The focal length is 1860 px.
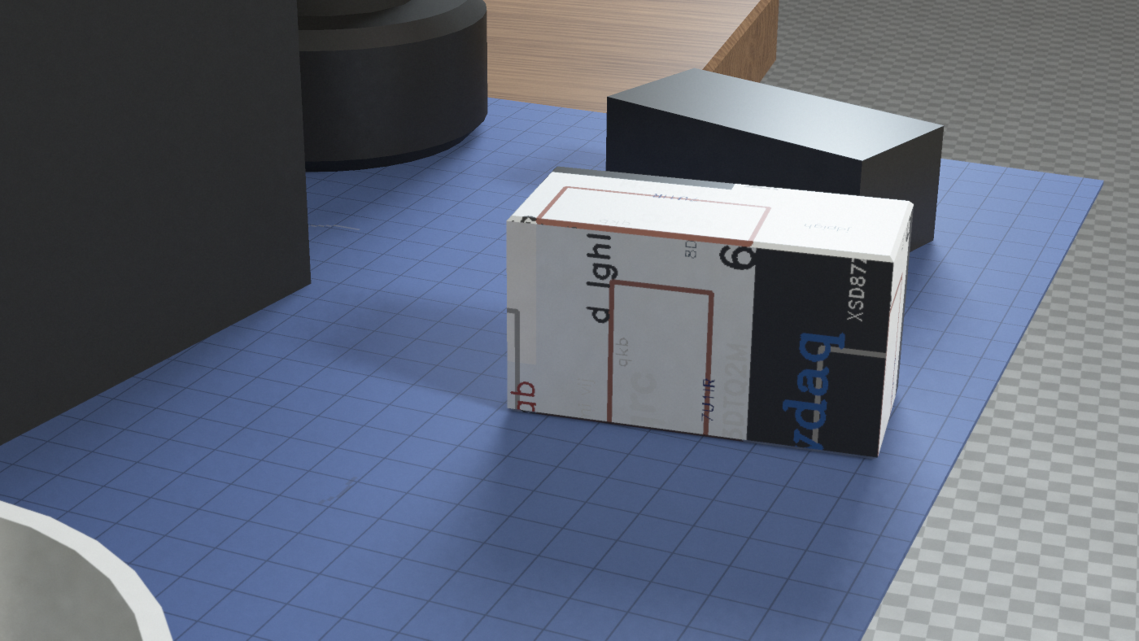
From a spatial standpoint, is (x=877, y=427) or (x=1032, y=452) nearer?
(x=877, y=427)

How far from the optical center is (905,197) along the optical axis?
15.51 inches

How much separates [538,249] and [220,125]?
2.87 inches

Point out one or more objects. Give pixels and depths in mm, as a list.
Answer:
- box (708, 308): 310 mm

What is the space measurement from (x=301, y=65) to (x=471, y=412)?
0.138m

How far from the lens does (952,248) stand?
15.94 inches

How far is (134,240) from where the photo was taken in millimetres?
334

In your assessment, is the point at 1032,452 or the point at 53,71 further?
the point at 1032,452

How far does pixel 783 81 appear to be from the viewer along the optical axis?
322.9 cm

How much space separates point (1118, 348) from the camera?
2.193m

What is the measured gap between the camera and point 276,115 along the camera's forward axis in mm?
362

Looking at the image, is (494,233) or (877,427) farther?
(494,233)

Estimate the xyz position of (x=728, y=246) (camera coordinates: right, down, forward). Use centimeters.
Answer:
(2.6, -1.2, 30.5)

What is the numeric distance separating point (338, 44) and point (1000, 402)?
67.49 inches

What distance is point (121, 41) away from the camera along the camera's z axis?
32.0 cm

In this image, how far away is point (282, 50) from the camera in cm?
35.9

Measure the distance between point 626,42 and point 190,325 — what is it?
0.247 m

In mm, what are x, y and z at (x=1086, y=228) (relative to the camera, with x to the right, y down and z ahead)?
(715, -127, 2565)
